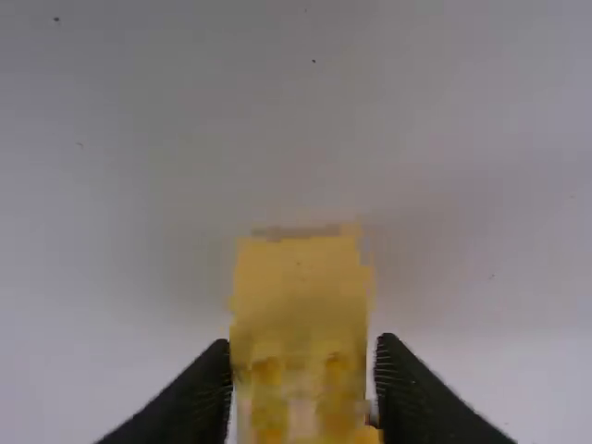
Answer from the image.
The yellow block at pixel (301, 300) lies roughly 0.02 m from the fingertips.
